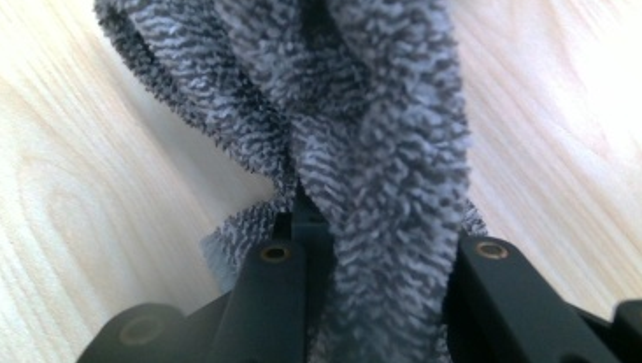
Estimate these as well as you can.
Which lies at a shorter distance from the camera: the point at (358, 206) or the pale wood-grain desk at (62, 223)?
the point at (358, 206)
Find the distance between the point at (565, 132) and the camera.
14.0 centimetres
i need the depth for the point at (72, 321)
11.3 centimetres
